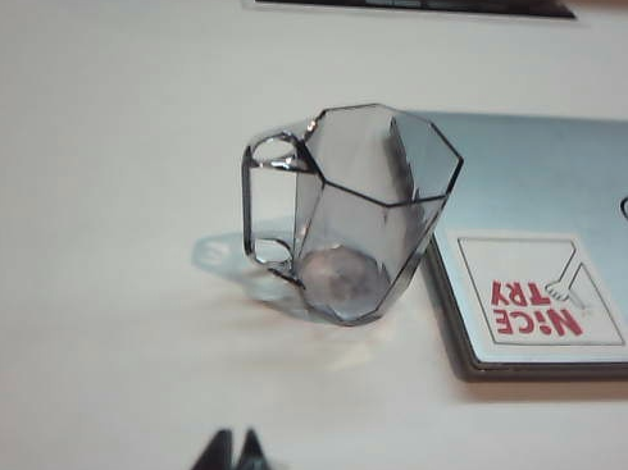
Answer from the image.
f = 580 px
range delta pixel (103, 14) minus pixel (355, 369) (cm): 22.5
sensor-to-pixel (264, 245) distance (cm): 37.0
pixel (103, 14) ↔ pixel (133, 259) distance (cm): 31.1
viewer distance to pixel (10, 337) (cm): 30.1
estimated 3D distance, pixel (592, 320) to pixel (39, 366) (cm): 30.1
